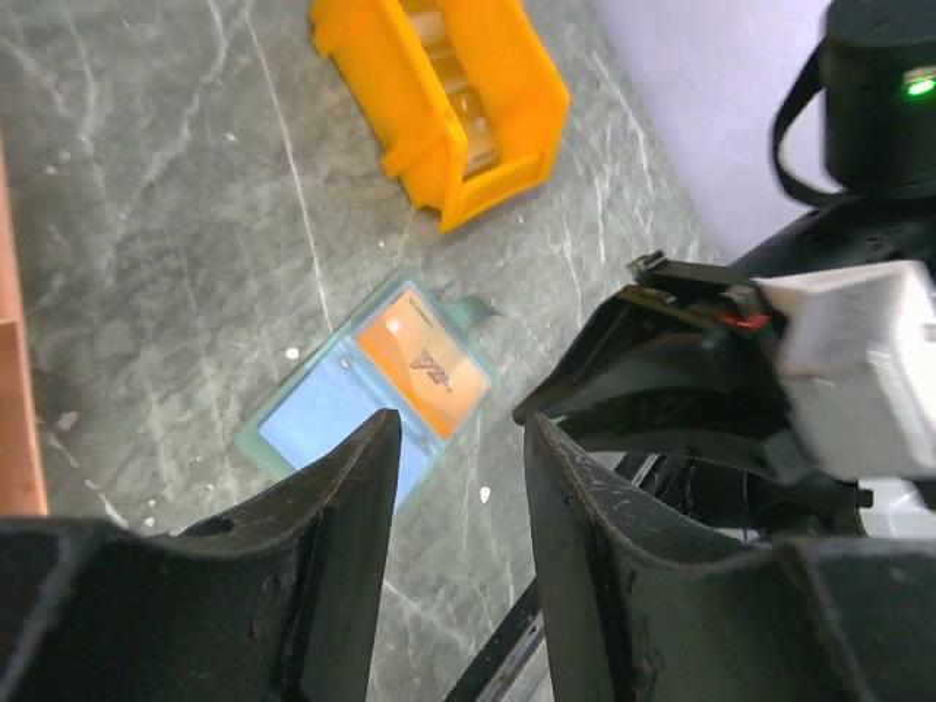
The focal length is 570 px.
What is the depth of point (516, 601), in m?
0.389
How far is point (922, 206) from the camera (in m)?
0.213
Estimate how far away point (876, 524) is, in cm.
37.4
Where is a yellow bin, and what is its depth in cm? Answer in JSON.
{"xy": [372, 37], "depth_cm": 34.4}
